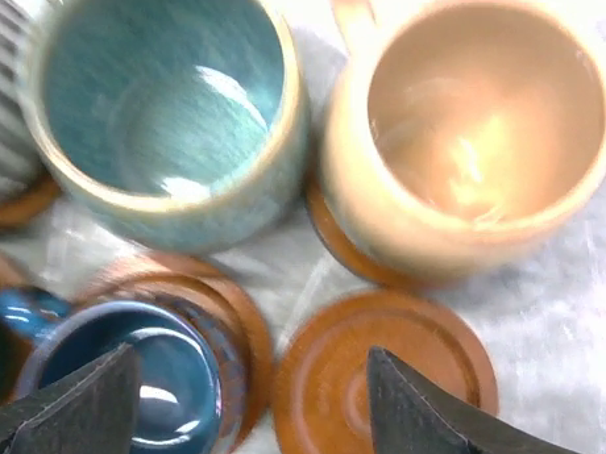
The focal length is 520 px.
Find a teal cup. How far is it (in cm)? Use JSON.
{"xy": [165, 107], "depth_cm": 24.4}
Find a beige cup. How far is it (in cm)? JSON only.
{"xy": [473, 123], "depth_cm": 23.9}
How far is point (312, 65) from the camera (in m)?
0.265
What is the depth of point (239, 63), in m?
0.228
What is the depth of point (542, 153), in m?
0.206
